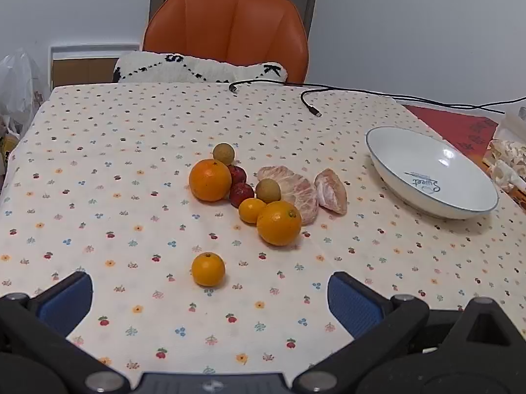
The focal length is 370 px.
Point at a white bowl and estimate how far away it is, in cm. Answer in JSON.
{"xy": [420, 168], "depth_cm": 47.0}
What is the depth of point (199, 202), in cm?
35.6
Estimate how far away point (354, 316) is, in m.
0.116
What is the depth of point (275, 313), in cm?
25.6
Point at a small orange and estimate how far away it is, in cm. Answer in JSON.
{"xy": [279, 223], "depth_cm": 30.0}
